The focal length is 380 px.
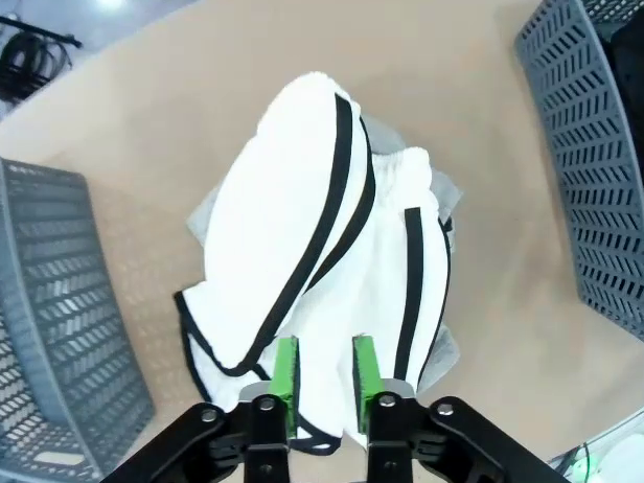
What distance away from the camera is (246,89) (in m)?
0.32

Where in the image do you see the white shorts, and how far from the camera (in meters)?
(297,228), 0.221 meters

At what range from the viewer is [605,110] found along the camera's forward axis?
19.5 centimetres

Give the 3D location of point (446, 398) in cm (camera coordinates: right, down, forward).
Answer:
(3.7, 4.7, 10.1)

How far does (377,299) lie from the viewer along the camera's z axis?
0.24 m

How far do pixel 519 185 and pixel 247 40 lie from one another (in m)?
0.28

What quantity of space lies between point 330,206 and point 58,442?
1.361 ft

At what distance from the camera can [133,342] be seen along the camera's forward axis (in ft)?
1.14

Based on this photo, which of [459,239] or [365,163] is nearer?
[365,163]

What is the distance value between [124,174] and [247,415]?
31.6cm

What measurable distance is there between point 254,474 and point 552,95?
0.34 metres

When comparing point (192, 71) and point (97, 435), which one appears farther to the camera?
point (192, 71)

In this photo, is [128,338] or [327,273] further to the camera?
[128,338]

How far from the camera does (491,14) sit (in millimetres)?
292

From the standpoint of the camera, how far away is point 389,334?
0.810 ft

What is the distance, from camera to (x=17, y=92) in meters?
1.05

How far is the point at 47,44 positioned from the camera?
3.978 ft

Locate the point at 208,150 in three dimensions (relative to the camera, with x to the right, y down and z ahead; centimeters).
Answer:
(-10.3, -8.3, 32.5)
